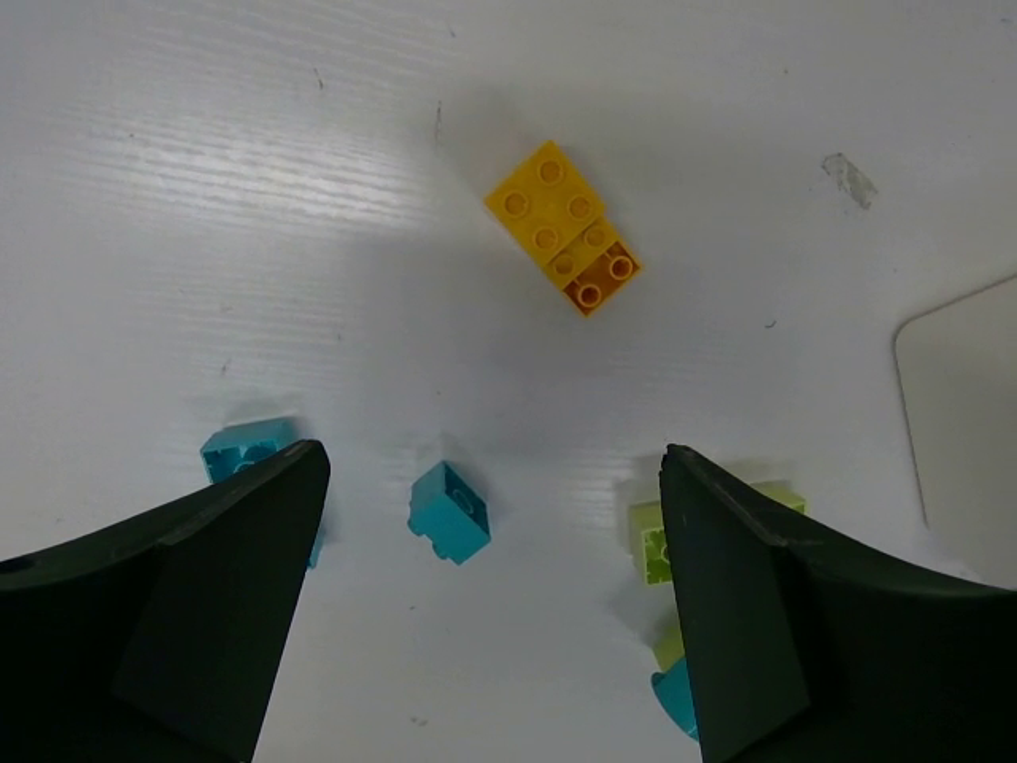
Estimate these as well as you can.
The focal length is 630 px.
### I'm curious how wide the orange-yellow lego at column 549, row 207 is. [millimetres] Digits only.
31

